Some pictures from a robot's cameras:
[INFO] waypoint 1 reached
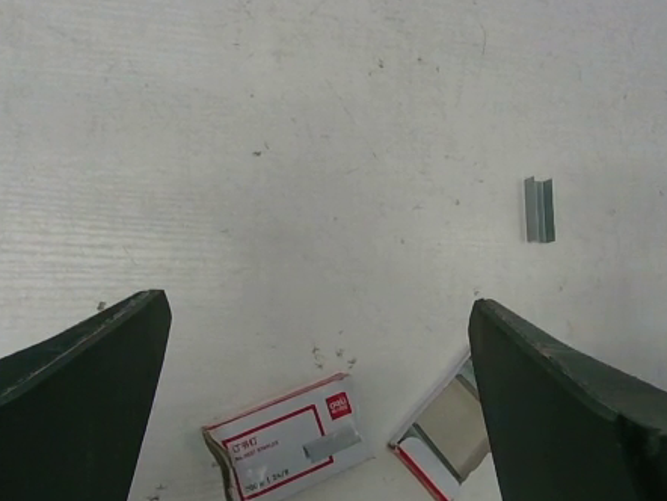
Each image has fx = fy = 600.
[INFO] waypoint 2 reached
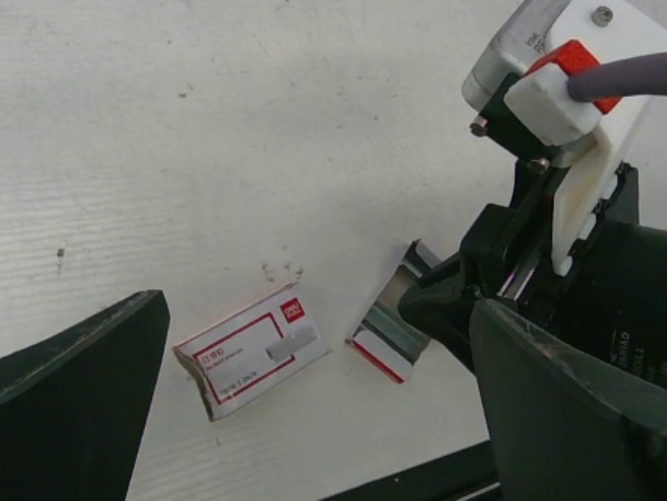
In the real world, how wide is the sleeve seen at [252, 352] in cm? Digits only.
3.8
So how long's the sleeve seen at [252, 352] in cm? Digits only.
6.3
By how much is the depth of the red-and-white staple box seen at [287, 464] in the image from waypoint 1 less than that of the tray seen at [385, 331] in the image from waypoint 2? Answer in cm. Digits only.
6.6
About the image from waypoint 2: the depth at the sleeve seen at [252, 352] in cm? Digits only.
28.3
